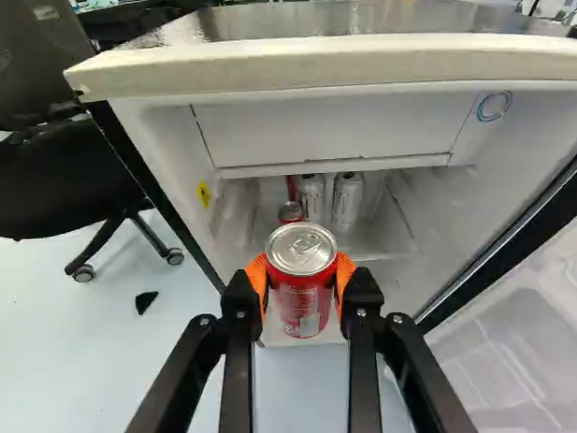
* **nearest to cam (the point at (411, 139)|the red can at (301, 303)):** red can at (301, 303)
* **the point at (131, 386) z-depth (m):** 0.705
* **camera-to-point at (314, 108) distance (m):** 0.235
* **camera-to-point at (408, 188) distance (m):** 0.527
* **the point at (501, 16) camera depth (m):** 0.240
* **distance from camera to the point at (260, 237) (m):** 0.594
